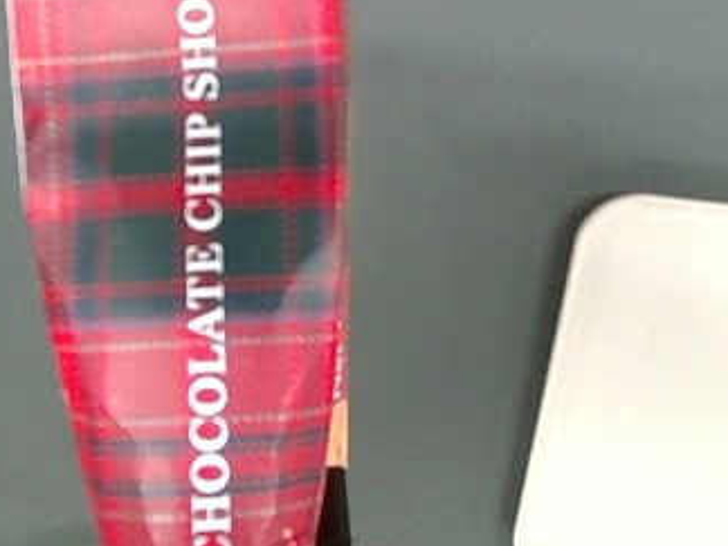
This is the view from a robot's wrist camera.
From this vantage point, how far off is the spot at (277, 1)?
85 millimetres

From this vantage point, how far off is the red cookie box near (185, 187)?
86 millimetres

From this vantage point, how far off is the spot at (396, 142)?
493 millimetres

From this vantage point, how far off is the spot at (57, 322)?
89 millimetres

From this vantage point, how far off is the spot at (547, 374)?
548 millimetres

